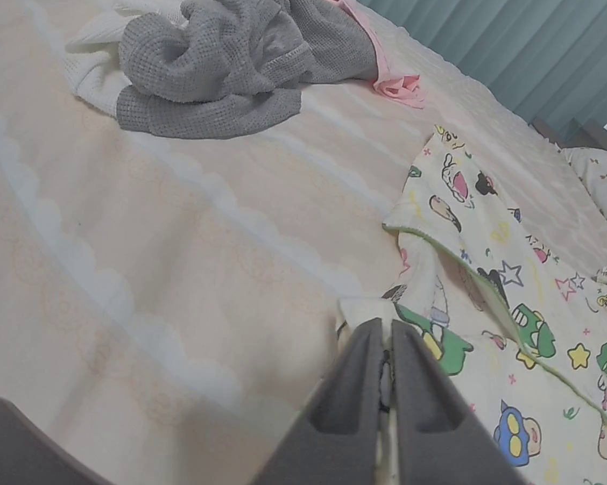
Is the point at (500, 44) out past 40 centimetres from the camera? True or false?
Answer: True
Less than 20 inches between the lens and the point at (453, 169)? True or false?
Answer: True
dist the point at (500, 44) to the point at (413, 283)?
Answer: Around 1.441 metres, point to point.
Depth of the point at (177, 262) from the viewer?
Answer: Depth: 0.135 metres.
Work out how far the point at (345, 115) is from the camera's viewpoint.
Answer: Depth: 0.260 metres.
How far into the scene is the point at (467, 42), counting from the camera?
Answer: I'd say 0.931 metres.
